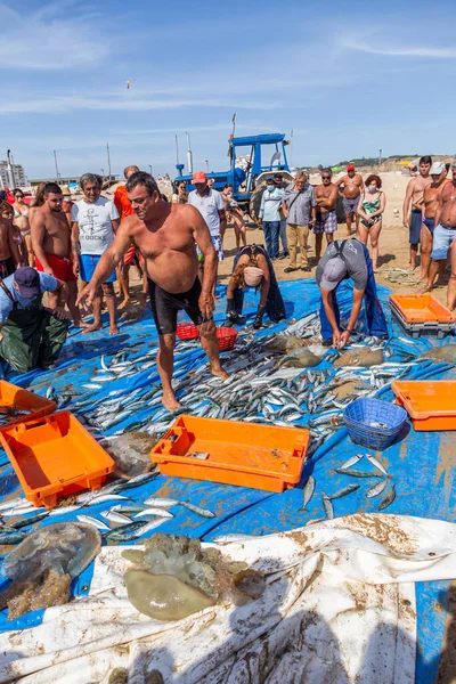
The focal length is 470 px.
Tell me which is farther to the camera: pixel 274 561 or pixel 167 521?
pixel 167 521

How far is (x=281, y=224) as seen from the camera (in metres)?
13.3

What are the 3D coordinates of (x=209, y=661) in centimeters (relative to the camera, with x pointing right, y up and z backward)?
(-10, -171, -253)

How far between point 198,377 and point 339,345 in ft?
6.67

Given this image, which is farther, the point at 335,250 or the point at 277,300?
the point at 277,300

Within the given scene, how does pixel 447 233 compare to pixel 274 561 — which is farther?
pixel 447 233

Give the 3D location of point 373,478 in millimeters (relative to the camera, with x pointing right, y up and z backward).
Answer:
(1256, -1177, -4090)

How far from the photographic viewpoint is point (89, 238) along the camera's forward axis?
769 cm

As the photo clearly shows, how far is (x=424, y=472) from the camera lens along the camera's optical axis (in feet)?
13.5

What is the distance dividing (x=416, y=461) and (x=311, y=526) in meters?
1.43

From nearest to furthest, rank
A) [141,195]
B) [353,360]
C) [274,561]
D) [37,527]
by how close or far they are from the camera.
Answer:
[274,561] < [37,527] < [141,195] < [353,360]

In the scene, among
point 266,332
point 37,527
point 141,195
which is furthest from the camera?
point 266,332

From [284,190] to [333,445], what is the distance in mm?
10012

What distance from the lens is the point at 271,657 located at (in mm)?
2570

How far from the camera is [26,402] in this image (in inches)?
220

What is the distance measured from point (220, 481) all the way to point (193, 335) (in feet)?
12.0

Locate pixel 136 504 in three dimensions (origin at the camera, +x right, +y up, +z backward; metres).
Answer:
(-0.77, -1.36, -3.97)

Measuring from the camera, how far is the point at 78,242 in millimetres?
8086

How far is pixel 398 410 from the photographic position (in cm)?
461

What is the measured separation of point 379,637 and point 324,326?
4.74m

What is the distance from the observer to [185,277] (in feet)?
17.4

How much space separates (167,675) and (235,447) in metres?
2.34

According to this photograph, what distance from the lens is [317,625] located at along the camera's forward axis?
2.73 meters
